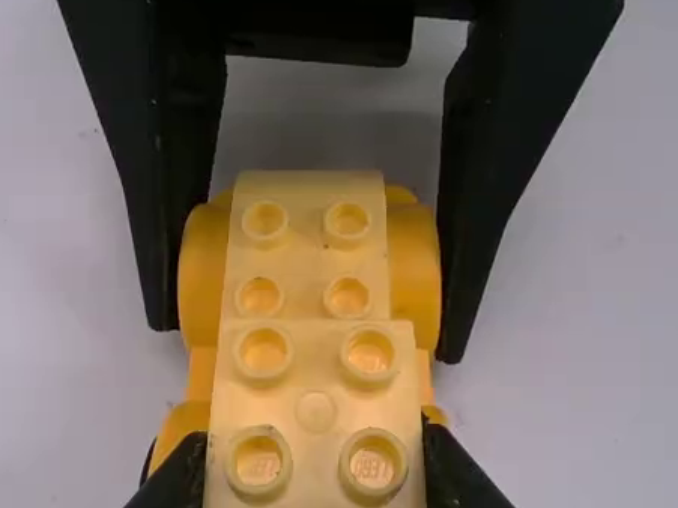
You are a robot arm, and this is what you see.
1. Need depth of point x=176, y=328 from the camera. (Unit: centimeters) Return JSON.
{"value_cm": 13.5}
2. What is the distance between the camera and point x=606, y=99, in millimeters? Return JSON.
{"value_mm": 185}
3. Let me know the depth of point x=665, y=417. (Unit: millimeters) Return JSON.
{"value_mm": 140}
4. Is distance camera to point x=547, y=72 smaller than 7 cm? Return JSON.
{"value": false}
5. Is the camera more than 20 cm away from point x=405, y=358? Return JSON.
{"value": false}
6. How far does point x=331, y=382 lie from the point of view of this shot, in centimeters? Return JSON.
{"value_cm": 9.5}
